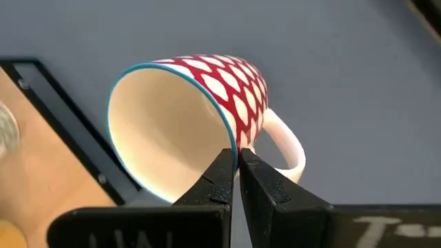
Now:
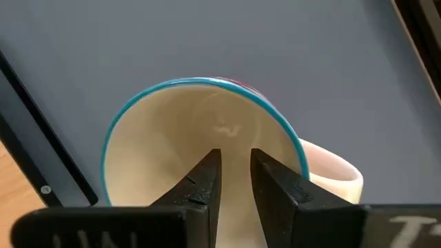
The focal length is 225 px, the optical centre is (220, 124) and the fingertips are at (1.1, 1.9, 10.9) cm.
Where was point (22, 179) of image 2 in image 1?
[81, 170]
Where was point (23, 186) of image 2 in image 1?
[83, 177]
